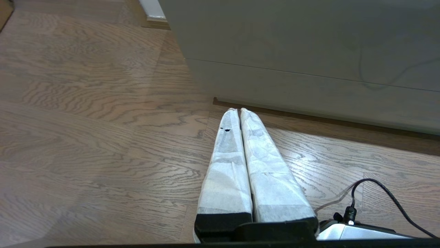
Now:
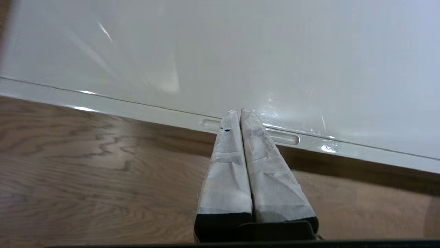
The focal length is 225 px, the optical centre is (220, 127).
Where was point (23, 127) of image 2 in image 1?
[125, 103]
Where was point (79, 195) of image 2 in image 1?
[160, 157]
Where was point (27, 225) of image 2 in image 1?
[121, 178]
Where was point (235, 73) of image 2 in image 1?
out of view
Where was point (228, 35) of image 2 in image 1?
out of view
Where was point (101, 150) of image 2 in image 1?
[179, 121]
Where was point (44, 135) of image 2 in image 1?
[139, 109]
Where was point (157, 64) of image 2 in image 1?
out of view
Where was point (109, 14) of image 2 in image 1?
out of view
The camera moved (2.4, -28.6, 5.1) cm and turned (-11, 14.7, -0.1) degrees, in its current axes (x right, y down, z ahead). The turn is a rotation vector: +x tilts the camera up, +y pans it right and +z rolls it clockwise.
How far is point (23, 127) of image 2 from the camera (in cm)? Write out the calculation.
In image 1: (125, 103)
Lens distortion: small
Corrected for the turn = (125, 103) rotated by (11, -14.7, 0.1) degrees = (40, 49)
Shift in y = 49 - 127 = -78 px
Pixels from centre = 49 - 127 = -78 px
Depth = (focal length · move down - pixels from centre · move ahead) / shift = (225 · (-28.6) - (-78) · 5.1) / (-78) = (-6435 - (-397.8)) / (-78) = -6037.2 / (-78) = 77.4 cm
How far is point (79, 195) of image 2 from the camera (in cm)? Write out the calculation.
In image 1: (160, 157)
Lens distortion: small
Corrected for the turn = (160, 157) rotated by (11, -14.7, 0.1) degrees = (93, 114)
Shift in y = 114 - 195 = -81 px
Pixels from centre = 114 - 127 = -13 px
Depth = (focal length · move down - pixels from centre · move ahead) / shift = (225 · (-28.6) - (-13) · 5.1) / (-81) = (-6435 - (-66.3)) / (-81) = -6368.7 / (-81) = 78.6 cm
